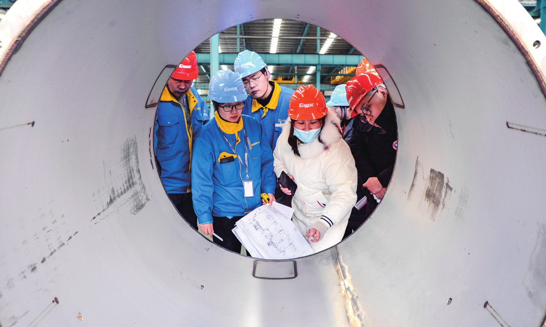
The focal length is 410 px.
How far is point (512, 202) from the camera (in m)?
1.355
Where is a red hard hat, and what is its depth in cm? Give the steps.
Pixel: (360, 87)
Endpoints: (346, 100), (376, 74)
Size in the image = sqrt((376 - 346)**2 + (100 - 74)**2) = 40 px
Physical size ~ 24.4 cm
Distance from the camera = focal length * physical size / size in the image = 410 * 24.4 / 40 = 250.1 cm
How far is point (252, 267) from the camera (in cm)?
222.2
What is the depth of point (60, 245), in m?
1.452
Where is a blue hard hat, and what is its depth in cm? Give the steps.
Pixel: (226, 87)
Endpoints: (209, 83), (248, 95)
Size in the image = sqrt((248 - 209)**2 + (95 - 83)**2) = 41 px
Physical size ~ 25.5 cm
Distance from the camera = focal length * physical size / size in the image = 410 * 25.5 / 41 = 255.0 cm
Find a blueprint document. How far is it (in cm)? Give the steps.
Pixel: (272, 234)
Endpoints: (237, 221), (313, 252)
Size in the image = sqrt((313 - 237)**2 + (252 - 221)**2) = 82 px
Physical size ~ 50.7 cm
Distance from the camera = focal length * physical size / size in the image = 410 * 50.7 / 82 = 253.5 cm
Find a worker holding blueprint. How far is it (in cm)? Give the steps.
Pixel: (229, 163)
Endpoints: (226, 247), (232, 71)
Size in the image = sqrt((232 - 226)**2 + (247 - 71)**2) = 176 px
Physical size ~ 112.7 cm
Distance from the camera = focal length * physical size / size in the image = 410 * 112.7 / 176 = 262.5 cm
